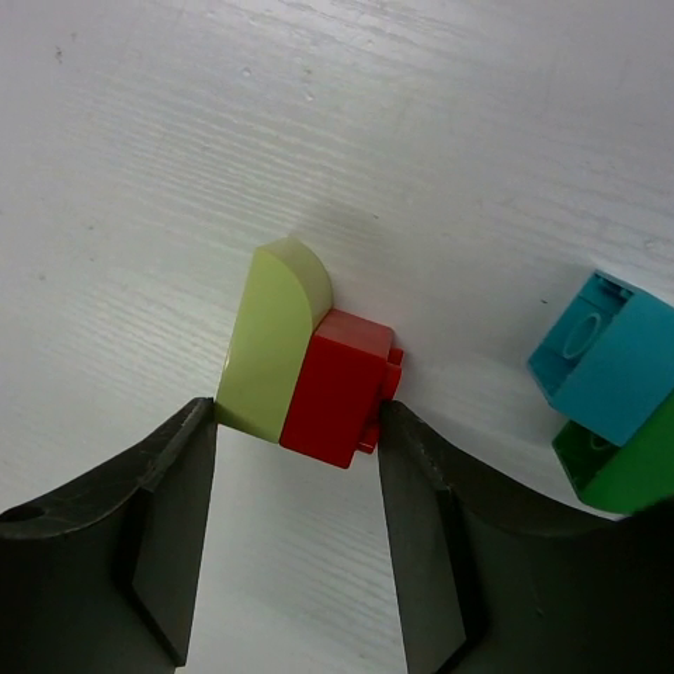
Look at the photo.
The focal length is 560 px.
Is 1 inch more than the distance from the fingertips to the teal-blue brick at pixel (619,350)? Answer yes or no.

No.

